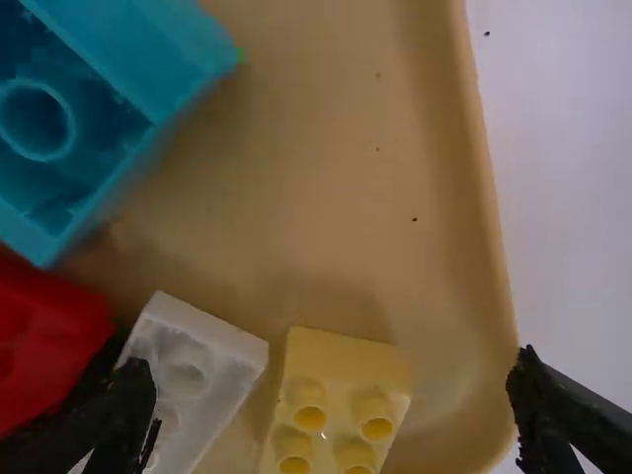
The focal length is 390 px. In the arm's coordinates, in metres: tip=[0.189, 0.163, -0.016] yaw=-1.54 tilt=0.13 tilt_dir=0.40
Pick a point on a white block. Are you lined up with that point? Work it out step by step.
White block: at (188, 379)
Where the gripper would land: (326, 380)
Error right in the image ≈ -0.035 m
Error up in the image ≈ 0.000 m
Image right, in the arm's axes = (cos(yaw), sin(yaw)) = (cos(-1.54), sin(-1.54)) = (0.031, -1.000)
Image up, in the arm's axes = (-sin(yaw), cos(yaw)) = (1.000, 0.031)
Move = error right * image right + error up * image up = -0.035 * (0.031, -1.000) + 0.000 * (1.000, 0.031) = (-0.001, 0.035) m
Target = tip + move = (0.189, 0.163) + (-0.001, 0.035) = (0.188, 0.198) m
Length of the move = sqrt((-0.001)^2 + 0.035^2) = 0.035 m
Lined up (within 0.02 m)? 0.035 >= 0.02, so no
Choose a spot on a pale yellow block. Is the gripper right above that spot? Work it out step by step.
Pale yellow block: at (342, 400)
Where the gripper would land: (326, 380)
Error right in the image ≈ 0.004 m
Error up in the image ≈ -0.005 m
Image right, in the arm's axes = (cos(yaw), sin(yaw)) = (cos(-1.54), sin(-1.54)) = (0.031, -1.000)
Image up, in the arm's axes = (-sin(yaw), cos(yaw)) = (1.000, 0.031)
Move = error right * image right + error up * image up = 0.004 * (0.031, -1.000) + (-0.005) * (1.000, 0.031) = (-0.005, -0.004) m
Target = tip + move = (0.189, 0.163) + (-0.005, -0.004) = (0.184, 0.159) m
Length of the move = sqrt((-0.005)^2 + (-0.004)^2) = 0.006 m
Lined up (within 0.02 m)? 0.006 < 0.02, so yes
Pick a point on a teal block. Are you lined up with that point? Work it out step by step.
Teal block: at (99, 98)
Where the gripper would land: (326, 380)
Error right in the image ≈ -0.040 m
Error up in the image ≈ 0.065 m
Image right, in the arm's axes = (cos(yaw), sin(yaw)) = (cos(-1.54), sin(-1.54)) = (0.031, -1.000)
Image up, in the arm's axes = (-sin(yaw), cos(yaw)) = (1.000, 0.031)
Move = error right * image right + error up * image up = -0.040 * (0.031, -1.000) + 0.065 * (1.000, 0.031) = (0.064, 0.042) m
Target = tip + move = (0.189, 0.163) + (0.064, 0.042) = (0.253, 0.205) m
Length of the move = sqrt(0.064^2 + 0.042^2) = 0.077 m
Lined up (within 0.02 m)? 0.077 >= 0.02, so no
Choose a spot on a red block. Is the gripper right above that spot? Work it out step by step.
Red block: at (45, 340)
Where the gripper would land: (326, 380)
Error right in the image ≈ -0.063 m
Error up in the image ≈ 0.015 m
Image right, in the arm's axes = (cos(yaw), sin(yaw)) = (cos(-1.54), sin(-1.54)) = (0.031, -1.000)
Image up, in the arm's axes = (-sin(yaw), cos(yaw)) = (1.000, 0.031)
Move = error right * image right + error up * image up = -0.063 * (0.031, -1.000) + 0.015 * (1.000, 0.031) = (0.013, 0.063) m
Target = tip + move = (0.189, 0.163) + (0.013, 0.063) = (0.202, 0.226) m
Length of the move = sqrt(0.013^2 + 0.063^2) = 0.064 m
Lined up (within 0.02 m)? 0.064 >= 0.02, so no
